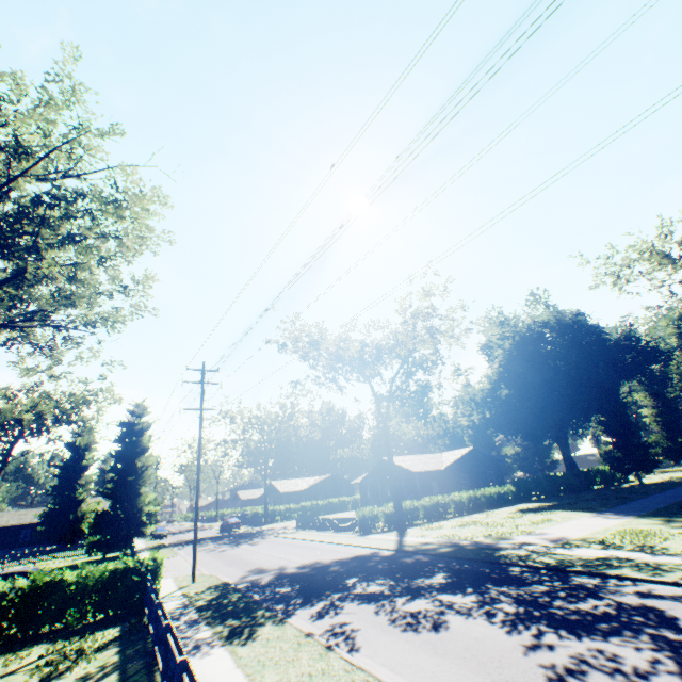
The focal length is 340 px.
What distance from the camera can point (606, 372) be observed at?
46062 millimetres

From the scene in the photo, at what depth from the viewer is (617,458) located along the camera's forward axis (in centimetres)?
4331

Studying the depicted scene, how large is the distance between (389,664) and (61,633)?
12.3 metres

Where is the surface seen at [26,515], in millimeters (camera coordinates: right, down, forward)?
(-52232, 28900, 56562)

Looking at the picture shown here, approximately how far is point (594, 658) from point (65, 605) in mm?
16787

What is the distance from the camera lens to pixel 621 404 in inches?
1773

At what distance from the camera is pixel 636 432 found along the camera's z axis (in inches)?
1730

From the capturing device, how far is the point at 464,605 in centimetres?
996

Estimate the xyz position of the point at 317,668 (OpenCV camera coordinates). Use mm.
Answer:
(-509, 6952, 7234)

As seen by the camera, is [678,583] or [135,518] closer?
[678,583]

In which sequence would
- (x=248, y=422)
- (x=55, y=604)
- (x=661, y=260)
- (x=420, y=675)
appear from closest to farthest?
(x=420, y=675)
(x=55, y=604)
(x=661, y=260)
(x=248, y=422)

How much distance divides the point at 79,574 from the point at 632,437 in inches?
2162

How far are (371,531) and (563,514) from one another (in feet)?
47.4

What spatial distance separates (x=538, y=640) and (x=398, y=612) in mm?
4038

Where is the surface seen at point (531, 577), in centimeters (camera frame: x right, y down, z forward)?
(660, 819, 1184)

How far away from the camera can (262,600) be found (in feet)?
43.0

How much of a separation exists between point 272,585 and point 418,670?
1033 centimetres

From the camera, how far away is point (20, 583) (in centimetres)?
1250

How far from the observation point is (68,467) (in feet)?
185

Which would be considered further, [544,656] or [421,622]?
[421,622]

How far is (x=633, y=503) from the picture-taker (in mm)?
26047

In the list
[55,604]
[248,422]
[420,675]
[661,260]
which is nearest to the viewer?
[420,675]

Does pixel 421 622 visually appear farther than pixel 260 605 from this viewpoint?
No
